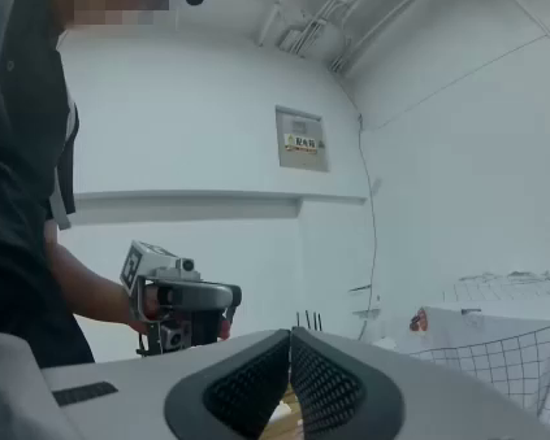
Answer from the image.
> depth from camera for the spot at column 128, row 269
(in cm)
25.9cm.
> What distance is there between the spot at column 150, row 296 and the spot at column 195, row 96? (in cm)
148.5cm.
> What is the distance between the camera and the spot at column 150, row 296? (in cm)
22.4cm.
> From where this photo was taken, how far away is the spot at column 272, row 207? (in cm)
148.5cm.
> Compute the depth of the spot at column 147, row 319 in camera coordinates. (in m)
0.215m.
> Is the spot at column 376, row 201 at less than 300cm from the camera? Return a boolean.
True
